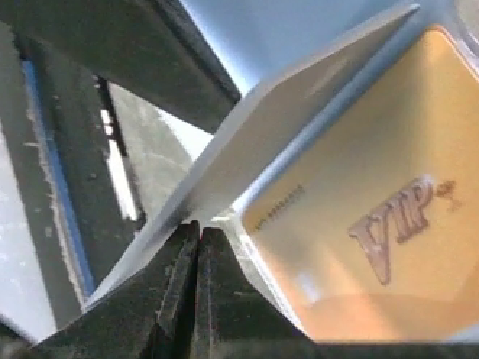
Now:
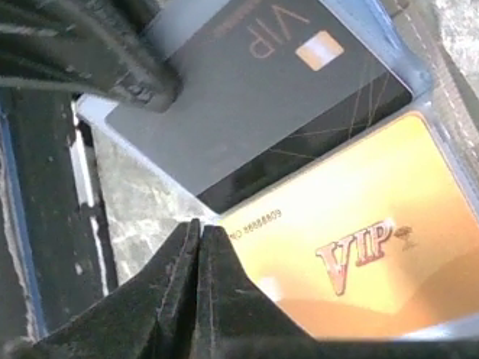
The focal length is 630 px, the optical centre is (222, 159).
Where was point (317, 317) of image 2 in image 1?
[360, 312]
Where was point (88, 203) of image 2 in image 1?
[132, 217]
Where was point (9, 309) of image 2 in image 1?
hidden
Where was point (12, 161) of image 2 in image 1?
[62, 184]
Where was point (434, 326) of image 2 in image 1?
out of view
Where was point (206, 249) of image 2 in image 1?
on the gripper
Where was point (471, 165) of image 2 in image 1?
out of view
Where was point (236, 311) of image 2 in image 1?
on the gripper
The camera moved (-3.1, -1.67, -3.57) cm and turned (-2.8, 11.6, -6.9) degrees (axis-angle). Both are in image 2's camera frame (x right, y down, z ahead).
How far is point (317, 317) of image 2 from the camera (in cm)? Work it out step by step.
Match in image 1: (360, 312)
Lens distortion: small
Corrected for the turn = (360, 312) rotated by (2.8, -11.6, 6.9) degrees = (213, 284)
Disparity in x = 213 − 317 = -104 px
Pixels from centre = 213 − 222 = -9 px
Depth = (focal length × move right − pixels from centre × move ahead) ÷ disparity = (630 × (-3.1) − (-9) × (-3.57)) ÷ (-104) = (-1953 − 32.13) ÷ (-104) = -1985.13 ÷ (-104) = 19.1 cm
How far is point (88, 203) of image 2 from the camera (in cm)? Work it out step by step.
Match in image 1: (132, 217)
Lens distortion: small
Corrected for the turn = (132, 217) rotated by (2.8, -11.6, 6.9) degrees = (-8, 169)
Disparity in x = -8 − 88 = -96 px
Pixels from centre = -8 − 222 = -230 px
Depth = (focal length × move right − pixels from centre × move ahead) ÷ disparity = (630 × (-3.1) − (-230) × (-3.57)) ÷ (-96) = (-1953 − 821.1) ÷ (-96) = -2774.1 ÷ (-96) = 28.9 cm
